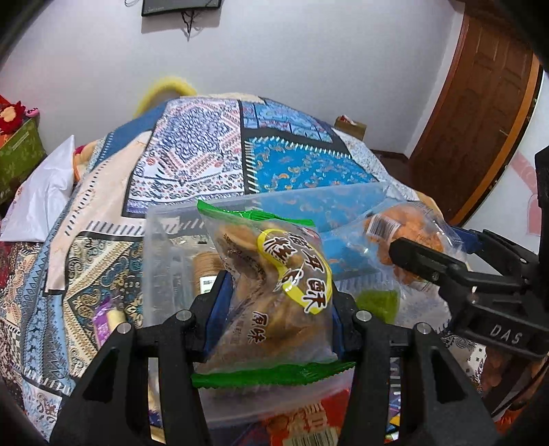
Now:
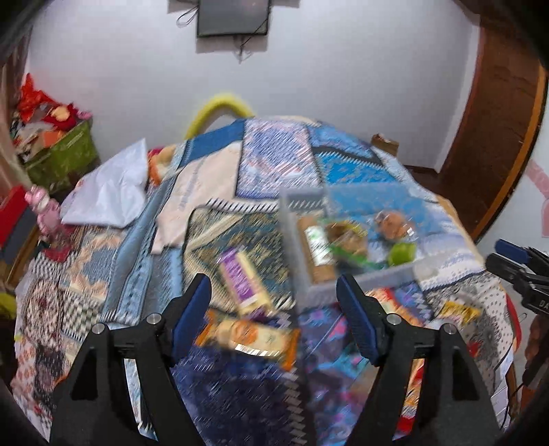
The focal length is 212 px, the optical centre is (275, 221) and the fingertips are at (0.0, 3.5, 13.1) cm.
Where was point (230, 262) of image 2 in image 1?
[99, 327]
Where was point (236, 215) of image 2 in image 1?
[121, 244]
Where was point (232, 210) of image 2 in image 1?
[117, 236]
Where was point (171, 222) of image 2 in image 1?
[55, 255]
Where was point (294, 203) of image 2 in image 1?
[192, 223]
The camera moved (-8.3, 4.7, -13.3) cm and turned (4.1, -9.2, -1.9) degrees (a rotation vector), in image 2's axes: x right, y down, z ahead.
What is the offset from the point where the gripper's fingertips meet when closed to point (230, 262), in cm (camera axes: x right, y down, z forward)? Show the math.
In image 1: (99, 327)
Lens distortion: too large to triangulate
Estimated depth ≈ 28.0 cm
Right of the camera ≈ -6.2 cm
Down from the camera ≈ 5.6 cm
Offset = (right, down, depth) - fingertips = (-6.2, 5.6, 28.0) - (0.0, 3.5, 13.1) = (-6.2, 2.1, 14.9) cm
Would the fingertips close on that exact spot? no
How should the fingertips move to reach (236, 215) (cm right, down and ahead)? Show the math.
In image 1: (121, 244)
Lens distortion: too large to triangulate
Estimated depth ≈ 36.8 cm
Right of the camera = (x - centre x) * depth / focal length = (236 - 275) * 36.8 / 212 = -6.8 cm
Down from the camera = (y - centre y) * depth / focal length = (215 - 221) * 36.8 / 212 = -1.0 cm
Offset = (right, down, depth) - fingertips = (-6.8, -1.0, 36.8) - (0.0, 3.5, 13.1) = (-6.8, -4.5, 23.7) cm
Would the fingertips close on that exact spot? no
